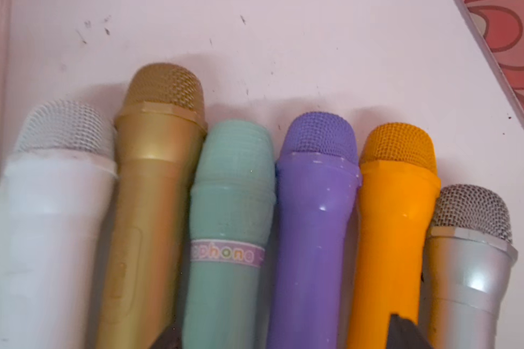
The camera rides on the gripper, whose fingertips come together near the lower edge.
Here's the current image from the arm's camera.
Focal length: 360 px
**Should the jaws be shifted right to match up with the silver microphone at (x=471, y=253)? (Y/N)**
Y

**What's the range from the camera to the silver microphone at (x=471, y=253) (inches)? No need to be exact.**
The silver microphone at (x=471, y=253) sits about 8 inches away.

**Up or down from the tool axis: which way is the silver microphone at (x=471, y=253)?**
For pointing at the silver microphone at (x=471, y=253), the required vertical shift in the gripper frame is down.

